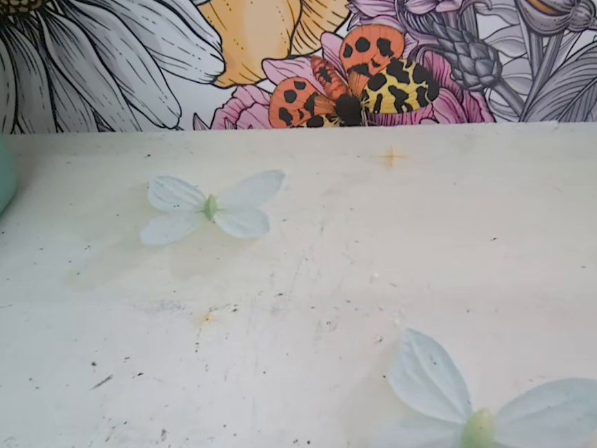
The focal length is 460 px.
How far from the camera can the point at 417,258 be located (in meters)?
0.284

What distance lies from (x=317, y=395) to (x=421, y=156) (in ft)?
0.732

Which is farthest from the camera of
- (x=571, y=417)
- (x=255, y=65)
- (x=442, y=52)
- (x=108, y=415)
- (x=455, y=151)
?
(x=255, y=65)

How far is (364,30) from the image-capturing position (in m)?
0.407

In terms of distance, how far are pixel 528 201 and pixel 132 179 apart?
0.301m

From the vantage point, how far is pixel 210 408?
0.223 meters

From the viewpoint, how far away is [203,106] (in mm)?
465

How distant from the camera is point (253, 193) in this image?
36.4cm

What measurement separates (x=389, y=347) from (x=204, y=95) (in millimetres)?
306

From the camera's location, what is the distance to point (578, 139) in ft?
1.213

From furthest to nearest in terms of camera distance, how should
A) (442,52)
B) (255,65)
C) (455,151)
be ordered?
(255,65)
(442,52)
(455,151)

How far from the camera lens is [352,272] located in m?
0.282

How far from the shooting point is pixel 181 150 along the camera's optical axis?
42.7cm

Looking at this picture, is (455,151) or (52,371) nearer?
(52,371)

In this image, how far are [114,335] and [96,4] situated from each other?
27.2 centimetres

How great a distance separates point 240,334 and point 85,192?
0.198 metres

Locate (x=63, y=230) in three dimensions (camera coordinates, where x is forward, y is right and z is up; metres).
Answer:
(0.355, -0.158, -0.008)

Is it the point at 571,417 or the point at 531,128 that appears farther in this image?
the point at 531,128

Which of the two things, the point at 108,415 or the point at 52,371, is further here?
the point at 52,371

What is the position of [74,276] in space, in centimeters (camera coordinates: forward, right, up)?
(31.6, -13.6, -3.4)

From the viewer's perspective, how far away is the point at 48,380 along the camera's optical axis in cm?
25.3

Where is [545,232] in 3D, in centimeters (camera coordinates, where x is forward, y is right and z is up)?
(28.7, 16.3, -0.5)

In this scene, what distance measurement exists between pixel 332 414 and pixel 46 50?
0.394 metres
